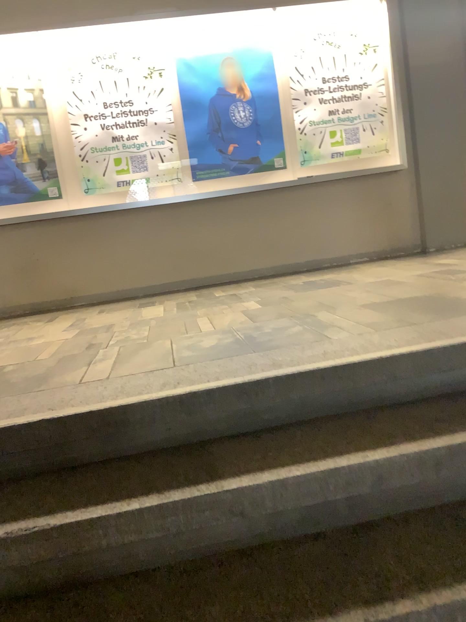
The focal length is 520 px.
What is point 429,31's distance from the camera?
4.53 metres

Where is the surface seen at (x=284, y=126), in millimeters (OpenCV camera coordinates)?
(453, -1546, 4496)

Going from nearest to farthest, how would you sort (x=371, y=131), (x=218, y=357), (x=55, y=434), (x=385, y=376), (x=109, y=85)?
(x=55, y=434) < (x=385, y=376) < (x=218, y=357) < (x=109, y=85) < (x=371, y=131)

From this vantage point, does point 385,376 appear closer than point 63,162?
Yes

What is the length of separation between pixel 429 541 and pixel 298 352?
0.68m

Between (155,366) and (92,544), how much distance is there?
688mm

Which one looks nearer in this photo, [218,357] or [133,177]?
[218,357]

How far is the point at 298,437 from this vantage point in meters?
1.41

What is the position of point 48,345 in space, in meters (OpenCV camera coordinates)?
(-0.92, 0.20, 2.58)

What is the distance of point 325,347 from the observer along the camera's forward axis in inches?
66.7

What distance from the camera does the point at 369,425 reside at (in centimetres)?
143

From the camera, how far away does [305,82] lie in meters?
4.48

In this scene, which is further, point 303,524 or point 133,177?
point 133,177

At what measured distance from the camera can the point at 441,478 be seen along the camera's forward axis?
129 centimetres

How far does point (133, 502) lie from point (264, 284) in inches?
121

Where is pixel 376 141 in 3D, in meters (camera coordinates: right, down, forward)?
(1.29, -1.45, 4.61)

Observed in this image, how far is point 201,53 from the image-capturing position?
4336mm

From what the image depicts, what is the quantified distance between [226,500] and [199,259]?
11.4 ft

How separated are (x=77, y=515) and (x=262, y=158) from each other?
151 inches

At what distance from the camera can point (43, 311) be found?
436cm

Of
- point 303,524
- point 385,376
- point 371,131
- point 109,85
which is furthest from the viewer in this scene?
point 371,131

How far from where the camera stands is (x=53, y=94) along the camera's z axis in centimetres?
422

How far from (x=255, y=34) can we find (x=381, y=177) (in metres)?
1.66
